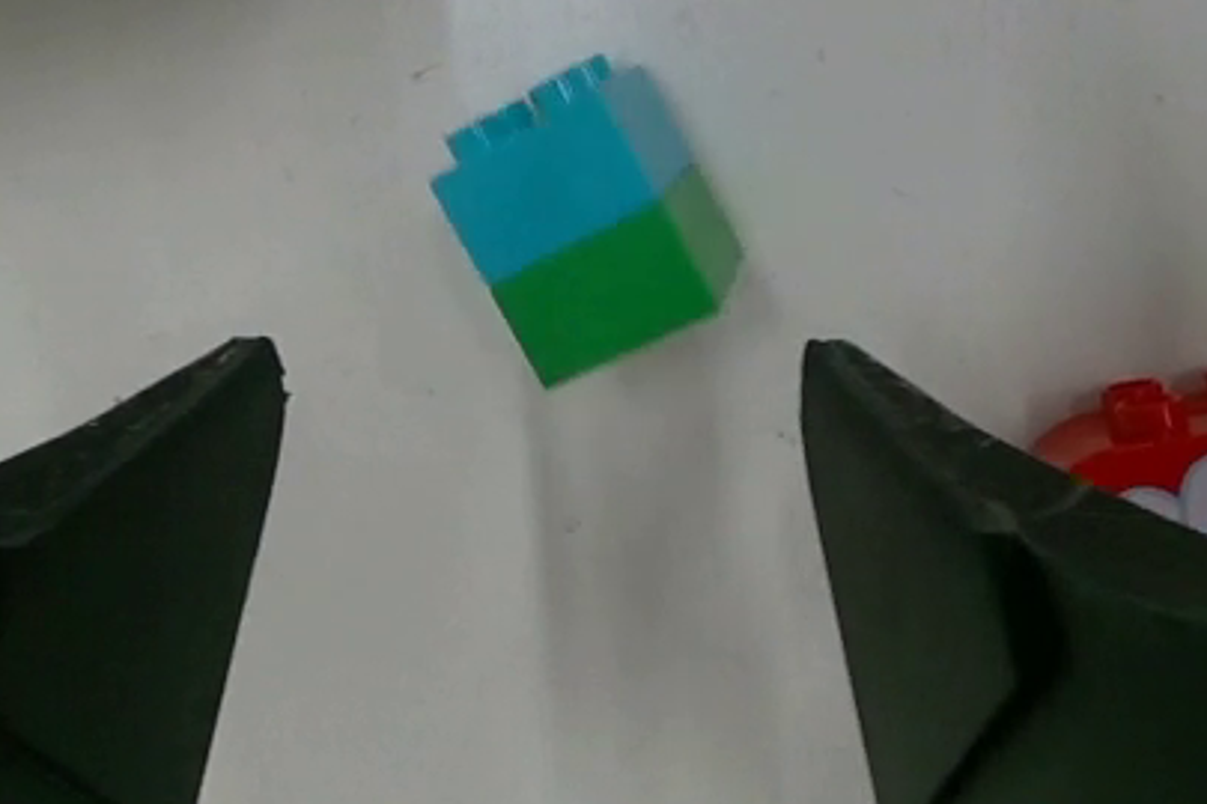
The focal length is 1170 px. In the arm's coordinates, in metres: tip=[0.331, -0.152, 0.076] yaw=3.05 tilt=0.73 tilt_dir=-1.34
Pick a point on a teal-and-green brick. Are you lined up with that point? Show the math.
Teal-and-green brick: pixel (585, 224)
Going straight down, the gripper lands at: (597, 303)
Gap right in the picture ~ -0.001 m
Gap up in the picture ~ 0.013 m
Picture right, in the arm's axes = (cos(yaw), sin(yaw)) = (cos(3.05), sin(3.05)) = (-0.996, 0.091)
Picture up, in the arm's axes = (-sin(yaw), cos(yaw)) = (-0.091, -0.996)
Move = gap right * picture right + gap up * picture up = -0.001 * (-0.996, 0.091) + 0.013 * (-0.091, -0.996) = (0.000, -0.013) m
Target = tip + move = (0.331, -0.152) + (0.000, -0.013) = (0.331, -0.165) m
Distance to move = sqrt(0.000**2 + (-0.013)**2) = 0.013 m
Lined up (within 0.02 m)? 0.013 < 0.02, so yes
